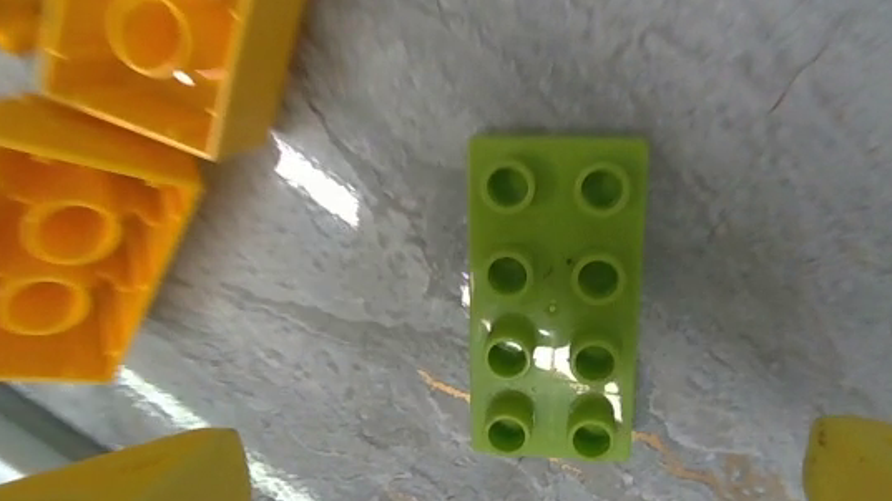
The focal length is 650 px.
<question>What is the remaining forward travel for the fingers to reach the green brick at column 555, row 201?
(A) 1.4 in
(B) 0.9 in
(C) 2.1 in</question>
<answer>(A)</answer>
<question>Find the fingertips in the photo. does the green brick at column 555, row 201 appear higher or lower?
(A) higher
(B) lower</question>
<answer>(A)</answer>
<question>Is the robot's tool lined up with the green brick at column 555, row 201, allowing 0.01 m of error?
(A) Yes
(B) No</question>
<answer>(B)</answer>
